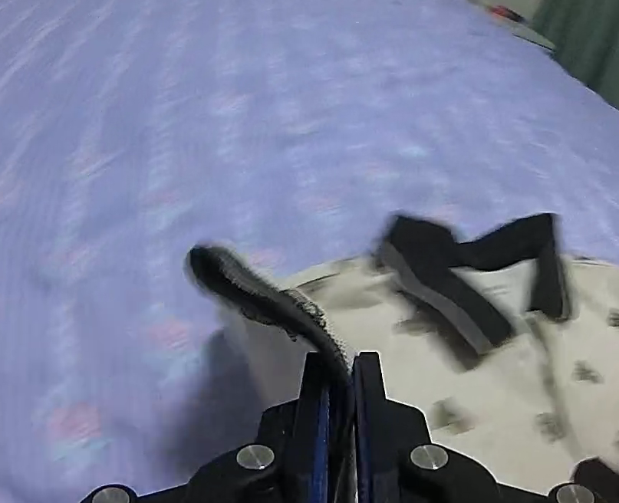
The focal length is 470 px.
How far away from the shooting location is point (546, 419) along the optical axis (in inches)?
9.02

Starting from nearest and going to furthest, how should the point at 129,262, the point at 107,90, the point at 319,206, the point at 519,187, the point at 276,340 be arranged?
the point at 276,340 → the point at 129,262 → the point at 319,206 → the point at 107,90 → the point at 519,187

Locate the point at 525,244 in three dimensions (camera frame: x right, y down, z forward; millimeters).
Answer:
(155, -4, 314)

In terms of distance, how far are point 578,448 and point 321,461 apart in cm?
22.0

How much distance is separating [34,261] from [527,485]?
0.272m

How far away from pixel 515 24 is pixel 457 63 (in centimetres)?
175.4

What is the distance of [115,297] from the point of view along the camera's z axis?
0.215m

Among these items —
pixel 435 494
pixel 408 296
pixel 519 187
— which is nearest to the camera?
pixel 435 494

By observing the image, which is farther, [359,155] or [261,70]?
[261,70]

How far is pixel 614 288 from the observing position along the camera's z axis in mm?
322

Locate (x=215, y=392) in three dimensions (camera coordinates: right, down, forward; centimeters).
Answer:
(-4.2, 6.2, 20.1)

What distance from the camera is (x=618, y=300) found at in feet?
1.032

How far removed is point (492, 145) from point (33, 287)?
1.403 feet

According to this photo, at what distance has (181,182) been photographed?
0.925 ft

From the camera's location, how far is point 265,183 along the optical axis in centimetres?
30.1

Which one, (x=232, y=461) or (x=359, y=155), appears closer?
(x=232, y=461)

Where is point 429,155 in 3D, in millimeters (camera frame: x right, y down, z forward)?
(101, -82, 386)

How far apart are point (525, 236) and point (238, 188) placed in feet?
0.669

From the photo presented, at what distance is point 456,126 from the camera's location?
457mm

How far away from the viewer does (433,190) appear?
34.6 centimetres

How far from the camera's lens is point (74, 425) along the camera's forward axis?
17.0 cm

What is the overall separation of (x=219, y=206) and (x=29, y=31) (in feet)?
1.146

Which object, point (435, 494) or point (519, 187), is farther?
point (519, 187)
